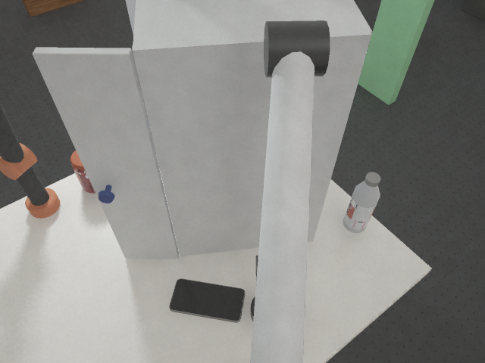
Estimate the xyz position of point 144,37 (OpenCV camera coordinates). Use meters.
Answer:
(-0.127, -0.187, 0.529)

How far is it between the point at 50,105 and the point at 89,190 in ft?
4.99

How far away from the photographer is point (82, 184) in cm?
101.7

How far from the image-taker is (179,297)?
2.827ft

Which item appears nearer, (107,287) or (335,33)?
(335,33)

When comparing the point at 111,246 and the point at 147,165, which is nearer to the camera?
the point at 147,165

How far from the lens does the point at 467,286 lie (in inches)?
64.77

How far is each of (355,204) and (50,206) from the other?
0.71m

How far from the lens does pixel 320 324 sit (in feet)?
2.75

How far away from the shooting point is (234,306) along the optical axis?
2.790ft

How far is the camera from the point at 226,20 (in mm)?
557

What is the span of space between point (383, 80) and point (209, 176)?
1.84 m

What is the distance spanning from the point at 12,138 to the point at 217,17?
508 millimetres

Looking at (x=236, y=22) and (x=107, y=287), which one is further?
(x=107, y=287)

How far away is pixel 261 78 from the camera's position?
1.870ft

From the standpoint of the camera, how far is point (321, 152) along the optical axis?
711 millimetres

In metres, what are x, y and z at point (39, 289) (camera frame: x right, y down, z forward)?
(-0.436, 0.232, 0.879)
